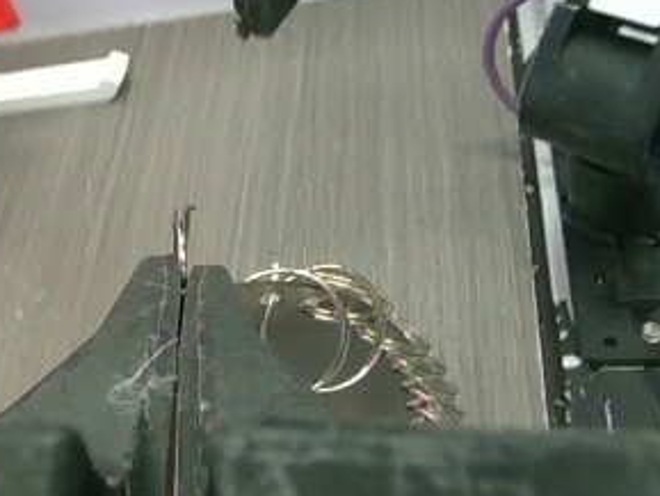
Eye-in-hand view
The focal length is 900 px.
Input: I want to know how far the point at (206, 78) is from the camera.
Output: 69.6 centimeters
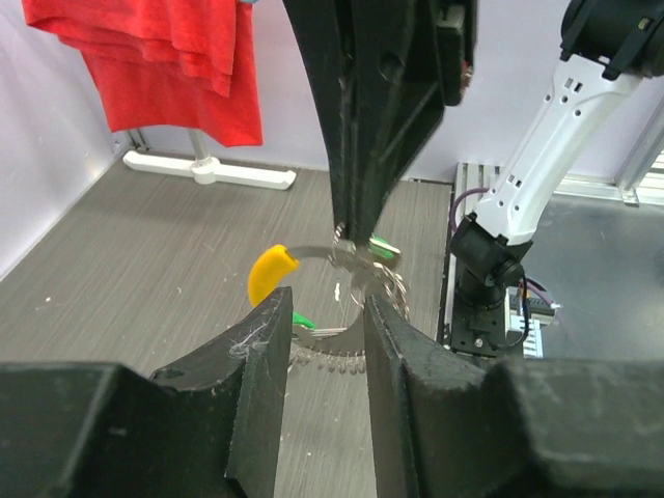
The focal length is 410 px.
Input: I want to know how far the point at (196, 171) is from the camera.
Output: 78.2 centimeters
